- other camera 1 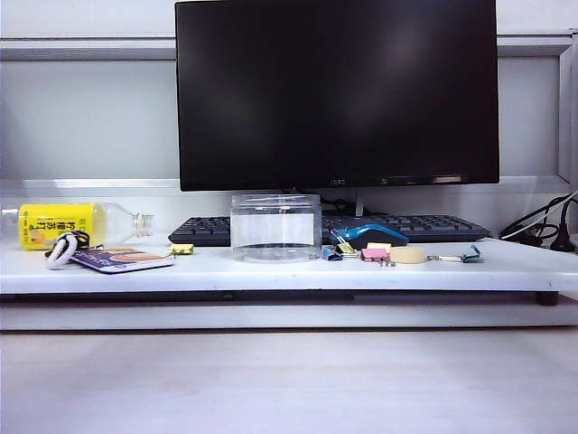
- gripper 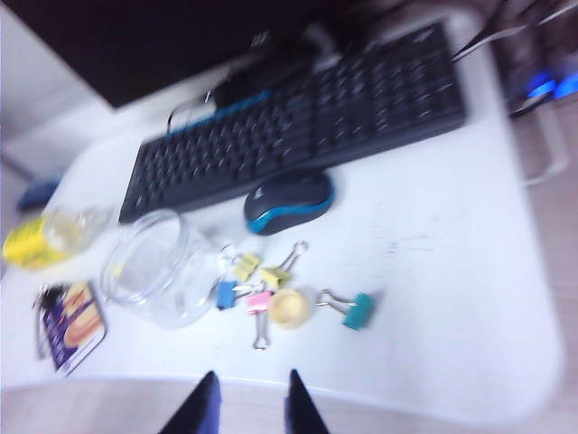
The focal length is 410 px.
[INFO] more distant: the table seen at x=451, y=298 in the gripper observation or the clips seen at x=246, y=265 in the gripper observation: clips
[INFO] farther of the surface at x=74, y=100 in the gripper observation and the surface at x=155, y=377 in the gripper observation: surface at x=74, y=100 in the gripper observation
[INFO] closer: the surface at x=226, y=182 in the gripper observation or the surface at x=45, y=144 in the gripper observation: surface at x=226, y=182 in the gripper observation
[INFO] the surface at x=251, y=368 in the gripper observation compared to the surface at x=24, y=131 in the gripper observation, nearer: surface at x=251, y=368 in the gripper observation
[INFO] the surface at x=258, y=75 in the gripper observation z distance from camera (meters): 0.556
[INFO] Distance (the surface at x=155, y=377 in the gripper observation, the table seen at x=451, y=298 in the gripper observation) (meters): 0.269
